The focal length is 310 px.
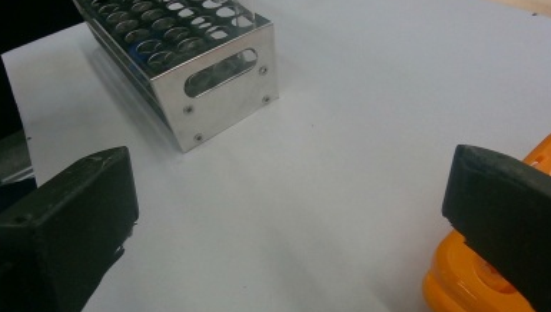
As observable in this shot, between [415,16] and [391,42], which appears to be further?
[415,16]

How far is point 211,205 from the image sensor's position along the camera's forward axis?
0.22m

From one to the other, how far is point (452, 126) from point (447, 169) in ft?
0.15

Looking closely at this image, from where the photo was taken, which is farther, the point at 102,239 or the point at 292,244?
the point at 292,244

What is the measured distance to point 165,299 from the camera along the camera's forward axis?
7.15 inches

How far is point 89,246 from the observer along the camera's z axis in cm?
6.6

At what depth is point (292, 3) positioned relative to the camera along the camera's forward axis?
16.12 inches

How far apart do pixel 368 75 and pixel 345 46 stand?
0.181ft

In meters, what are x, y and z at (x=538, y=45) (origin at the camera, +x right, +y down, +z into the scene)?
(0.251, -0.106, 0.303)

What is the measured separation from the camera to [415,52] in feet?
1.04

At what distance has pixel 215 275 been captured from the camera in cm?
18.8

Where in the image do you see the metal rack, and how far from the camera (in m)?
(215, 79), 0.237 m

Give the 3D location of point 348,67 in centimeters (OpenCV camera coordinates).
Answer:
(7.2, -8.7, 31.0)

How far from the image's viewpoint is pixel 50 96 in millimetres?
329

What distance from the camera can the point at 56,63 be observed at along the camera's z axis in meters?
0.37

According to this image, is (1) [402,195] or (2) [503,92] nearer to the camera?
(1) [402,195]

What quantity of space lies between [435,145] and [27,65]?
462mm

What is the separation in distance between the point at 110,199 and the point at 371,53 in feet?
1.00
